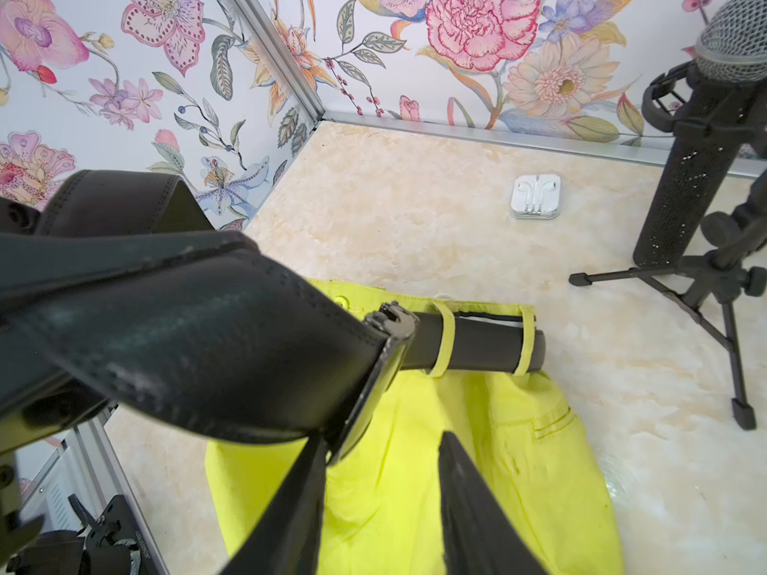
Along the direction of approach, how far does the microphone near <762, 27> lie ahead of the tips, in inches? 6.4 inches
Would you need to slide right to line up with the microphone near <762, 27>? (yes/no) yes
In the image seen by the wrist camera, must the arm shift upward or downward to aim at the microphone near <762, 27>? up
